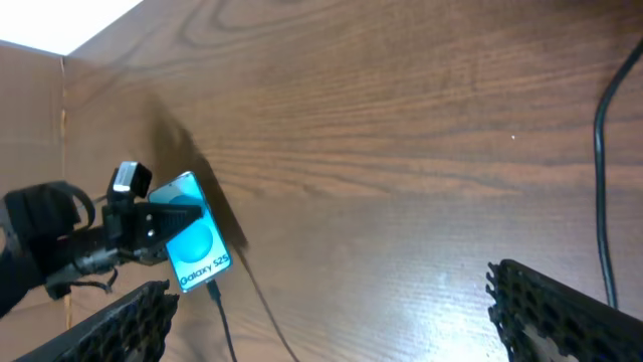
The phone sits 35 cm from the gripper's fingertips.
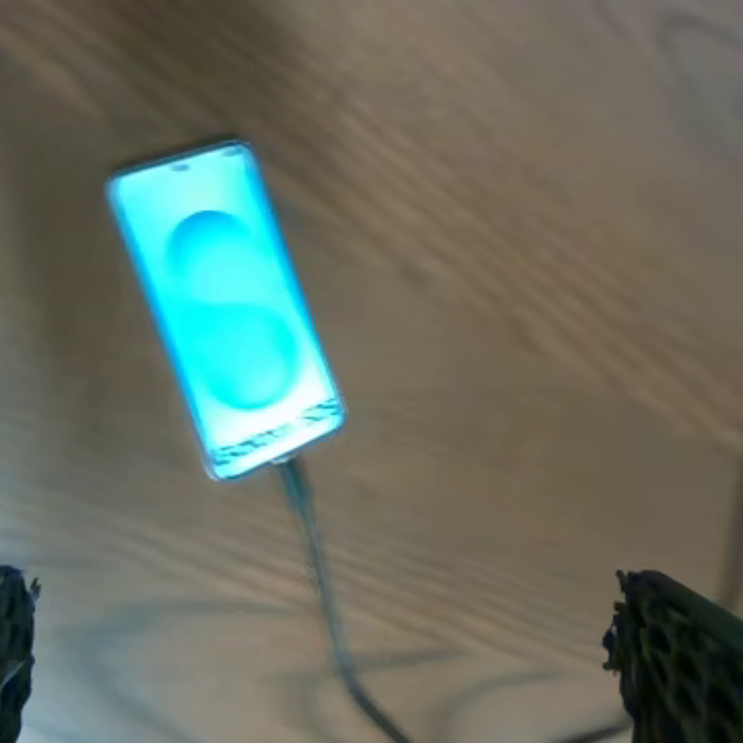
The phone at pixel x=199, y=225 sits 23 cm from the gripper's fingertips.
